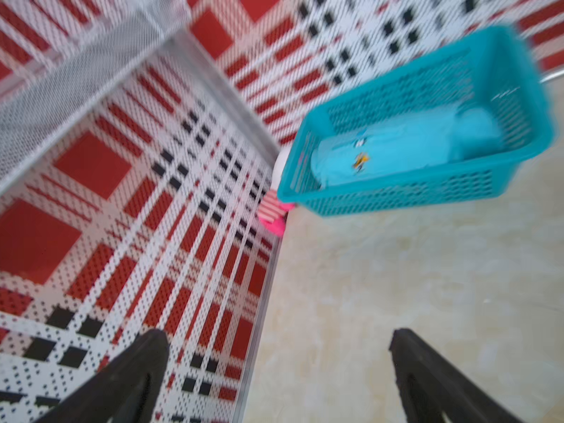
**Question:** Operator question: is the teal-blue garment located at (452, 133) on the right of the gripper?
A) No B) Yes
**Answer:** B) Yes

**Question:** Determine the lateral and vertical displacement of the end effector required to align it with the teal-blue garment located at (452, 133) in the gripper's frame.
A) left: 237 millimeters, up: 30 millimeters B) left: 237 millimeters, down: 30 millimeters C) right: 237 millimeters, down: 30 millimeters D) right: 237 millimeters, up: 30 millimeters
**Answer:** D) right: 237 millimeters, up: 30 millimeters

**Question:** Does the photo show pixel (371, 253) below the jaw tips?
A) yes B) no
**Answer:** B) no

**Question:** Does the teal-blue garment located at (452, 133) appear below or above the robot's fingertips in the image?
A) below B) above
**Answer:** B) above

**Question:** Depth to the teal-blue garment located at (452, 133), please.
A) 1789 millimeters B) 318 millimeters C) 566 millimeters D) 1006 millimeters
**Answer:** B) 318 millimeters

